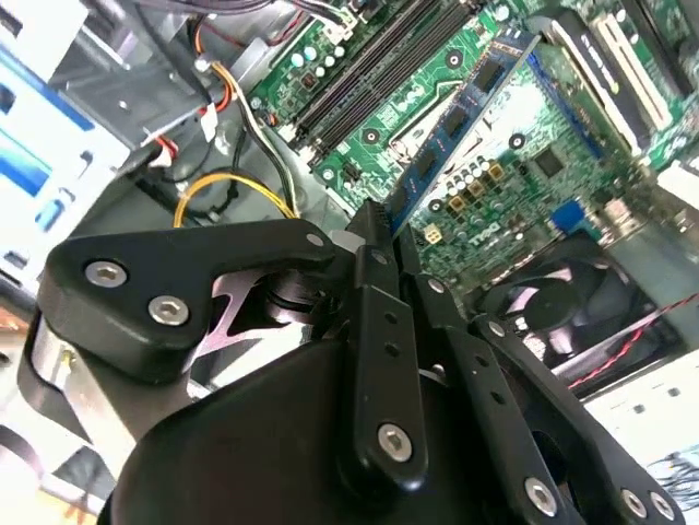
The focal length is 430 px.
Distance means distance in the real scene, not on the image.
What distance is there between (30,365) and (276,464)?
56 mm

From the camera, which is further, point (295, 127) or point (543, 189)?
point (543, 189)

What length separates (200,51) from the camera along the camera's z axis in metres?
0.265

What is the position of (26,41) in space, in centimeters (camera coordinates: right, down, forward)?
(-11.7, -7.9, 15.6)

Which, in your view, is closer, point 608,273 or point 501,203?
point 608,273

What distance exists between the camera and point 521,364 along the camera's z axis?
0.366 ft

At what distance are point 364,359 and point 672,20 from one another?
1.056 ft

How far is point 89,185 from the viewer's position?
184 mm

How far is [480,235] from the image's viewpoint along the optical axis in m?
0.352

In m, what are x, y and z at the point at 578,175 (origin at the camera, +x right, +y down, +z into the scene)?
(0.173, -0.063, 0.323)

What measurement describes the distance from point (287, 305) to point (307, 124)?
220 mm

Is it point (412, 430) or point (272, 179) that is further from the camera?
point (272, 179)

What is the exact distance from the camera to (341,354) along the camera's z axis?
8.8 cm

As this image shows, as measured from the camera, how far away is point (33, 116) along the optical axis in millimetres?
162

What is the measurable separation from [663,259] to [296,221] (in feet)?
0.829

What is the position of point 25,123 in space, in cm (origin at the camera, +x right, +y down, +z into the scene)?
(-12.3, -5.2, 16.3)

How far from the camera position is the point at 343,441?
0.217 feet

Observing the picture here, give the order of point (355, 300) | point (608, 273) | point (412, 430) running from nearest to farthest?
point (412, 430)
point (355, 300)
point (608, 273)

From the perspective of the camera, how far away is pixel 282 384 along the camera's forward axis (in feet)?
0.246

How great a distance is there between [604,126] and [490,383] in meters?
0.219

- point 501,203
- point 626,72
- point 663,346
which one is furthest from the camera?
point 501,203

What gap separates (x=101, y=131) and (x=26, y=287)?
0.092m

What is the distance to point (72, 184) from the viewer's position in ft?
0.605
